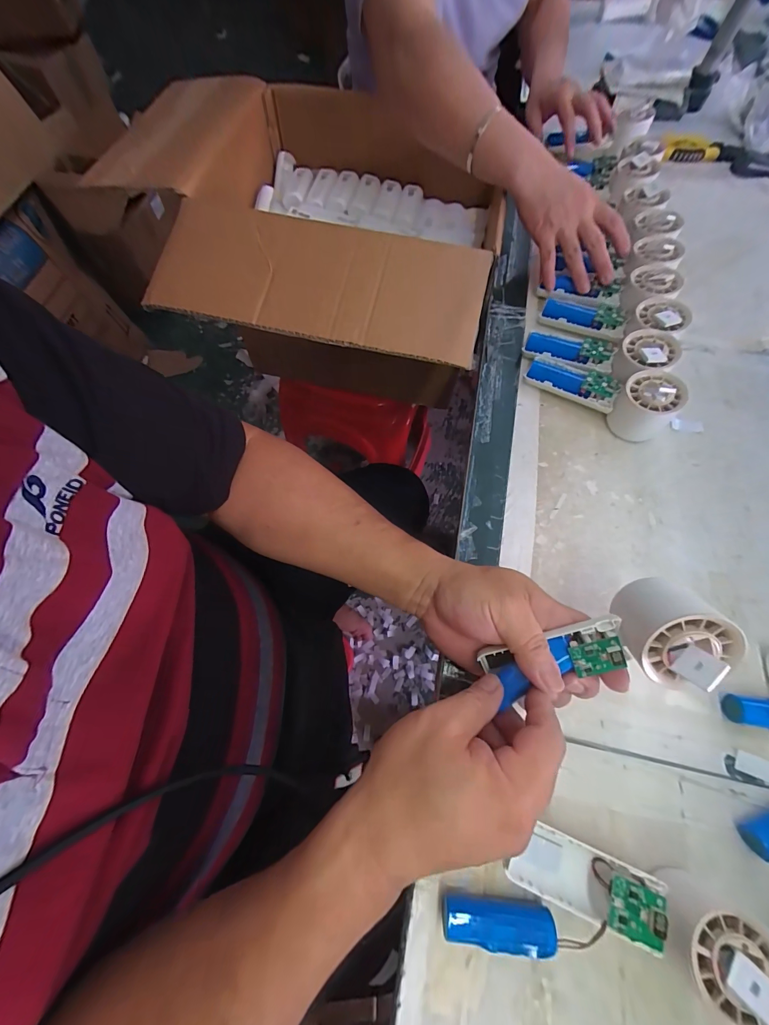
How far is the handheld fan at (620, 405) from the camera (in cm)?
39.8
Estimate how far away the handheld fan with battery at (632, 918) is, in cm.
24.2
